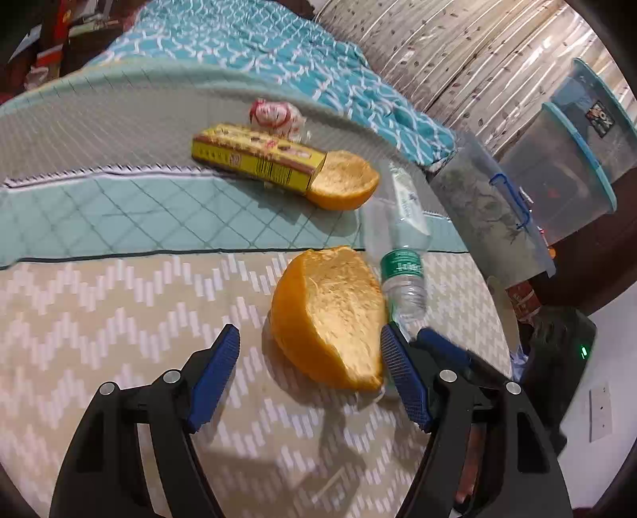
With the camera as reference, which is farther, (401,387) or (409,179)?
(409,179)

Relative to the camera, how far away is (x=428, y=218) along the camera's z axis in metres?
0.41

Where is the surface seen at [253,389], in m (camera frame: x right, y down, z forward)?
(-0.036, 0.074, 0.133)

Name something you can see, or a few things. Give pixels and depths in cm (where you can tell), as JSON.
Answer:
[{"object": "beige zigzag cover", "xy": [99, 318]}, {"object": "teal quilted strip", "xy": [119, 215], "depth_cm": 13.5}, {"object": "green label", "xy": [402, 274], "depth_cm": 19.6}, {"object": "crumpled white-red wrapper", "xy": [275, 116], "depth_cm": 23.3}, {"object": "yellow carton", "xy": [254, 159], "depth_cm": 18.8}, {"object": "large orange fruit peel", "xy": [330, 323], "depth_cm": 12.4}]

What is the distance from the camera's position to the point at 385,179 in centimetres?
25.7

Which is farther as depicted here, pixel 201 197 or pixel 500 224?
pixel 500 224

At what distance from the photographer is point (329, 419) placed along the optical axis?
0.15m

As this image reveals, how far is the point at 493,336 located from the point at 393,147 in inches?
18.00

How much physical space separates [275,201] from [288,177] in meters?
0.04

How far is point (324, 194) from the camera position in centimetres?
21.7

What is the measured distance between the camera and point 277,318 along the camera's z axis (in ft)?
0.43

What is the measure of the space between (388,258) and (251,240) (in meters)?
0.12

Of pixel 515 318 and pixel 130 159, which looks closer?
pixel 130 159

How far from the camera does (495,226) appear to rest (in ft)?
1.70

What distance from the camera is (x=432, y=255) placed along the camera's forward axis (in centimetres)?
34.2

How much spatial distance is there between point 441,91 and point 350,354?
5.052ft

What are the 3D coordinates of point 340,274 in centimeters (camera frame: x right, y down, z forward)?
(1.7, 0.4, 14.4)

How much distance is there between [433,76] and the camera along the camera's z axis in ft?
3.19
